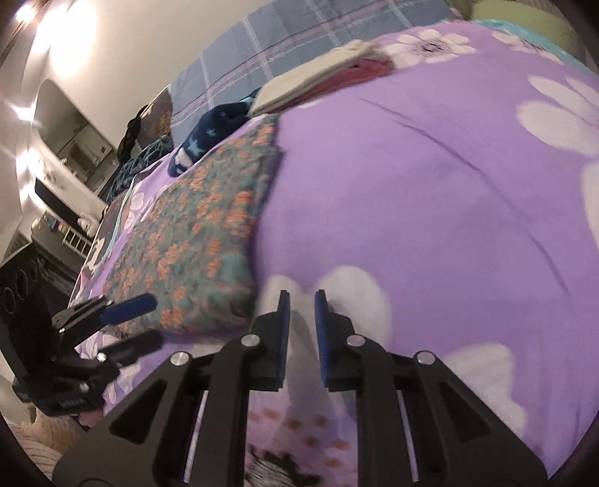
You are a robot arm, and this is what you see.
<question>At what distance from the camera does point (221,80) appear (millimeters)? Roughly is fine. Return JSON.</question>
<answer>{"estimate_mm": 838}</answer>
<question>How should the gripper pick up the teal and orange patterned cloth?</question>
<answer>Pinch a loose edge and lift gently.</answer>
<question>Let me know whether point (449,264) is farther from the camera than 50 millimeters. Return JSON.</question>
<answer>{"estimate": true}</answer>
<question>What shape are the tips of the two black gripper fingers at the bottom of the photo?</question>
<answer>They are narrow, upright and roughly rectangular.</answer>
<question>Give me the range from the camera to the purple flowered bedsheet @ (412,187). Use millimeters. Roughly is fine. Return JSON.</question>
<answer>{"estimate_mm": 116}</answer>
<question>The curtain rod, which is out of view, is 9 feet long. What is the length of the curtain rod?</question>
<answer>The curtain rod is 9 feet long.</answer>
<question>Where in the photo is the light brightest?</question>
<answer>Toward the upper left.</answer>
